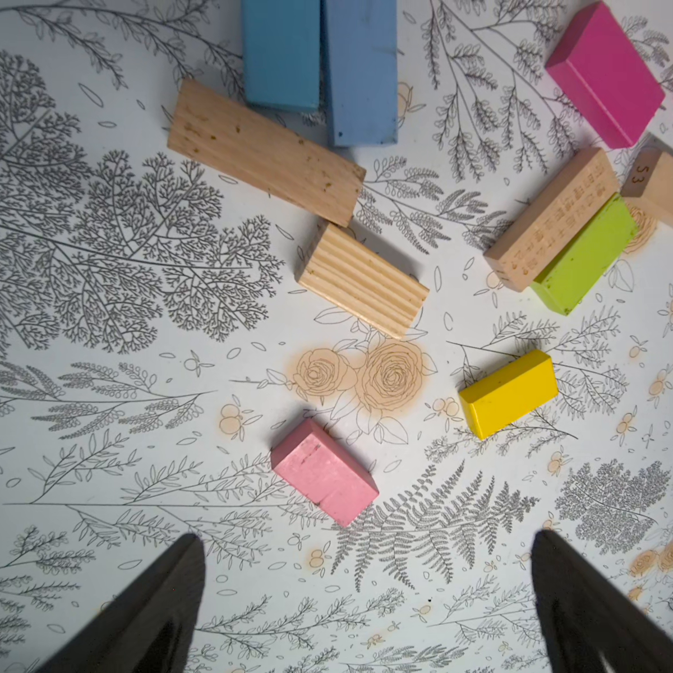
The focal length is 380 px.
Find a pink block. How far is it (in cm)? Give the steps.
Location: (598, 68)
Opposite edges: (568, 27), (646, 125)
Size in pixels = sqrt((646 - 568)^2 + (125 - 27)^2) = 125 px
True size: about 6.2 cm
Depth = focal length * true size / size in pixels = 380 * 6.2 / 125 = 18.8 cm
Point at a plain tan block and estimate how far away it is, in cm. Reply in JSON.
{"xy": [220, 134], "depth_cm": 14.3}
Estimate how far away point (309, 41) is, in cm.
14.1
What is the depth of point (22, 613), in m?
0.196
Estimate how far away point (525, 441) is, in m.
0.261
